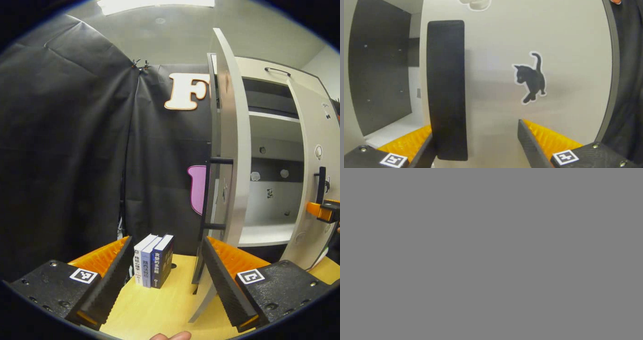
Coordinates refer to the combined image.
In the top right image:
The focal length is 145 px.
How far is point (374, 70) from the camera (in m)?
0.309
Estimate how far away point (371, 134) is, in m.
0.253
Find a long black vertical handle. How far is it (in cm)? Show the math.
Location: (446, 86)
Edge pixels: (427, 91), (465, 90)
Apparent size = √((465 − 427)² + (91 − 90)²) = 38 px
True size ≈ 3.1 cm
Distance from the camera = focal length × true size ÷ apparent size = 145 × 3.1 ÷ 38 = 11.8 cm
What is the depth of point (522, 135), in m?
0.126
